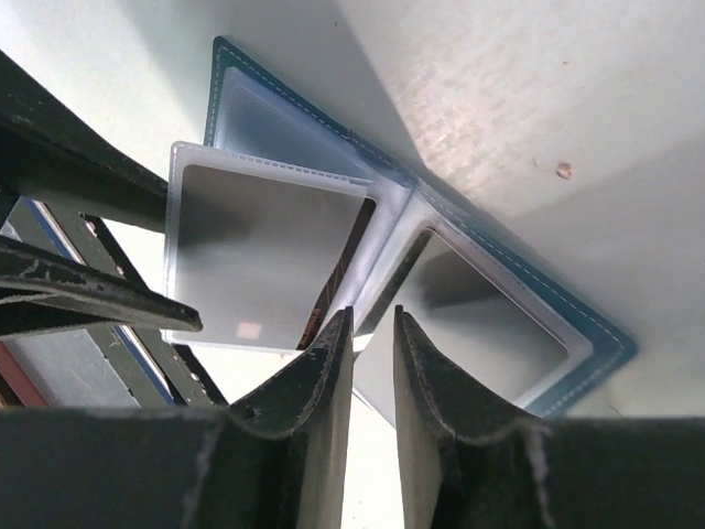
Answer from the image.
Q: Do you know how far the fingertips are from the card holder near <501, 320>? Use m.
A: About 0.04 m
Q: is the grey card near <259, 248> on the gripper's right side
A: No
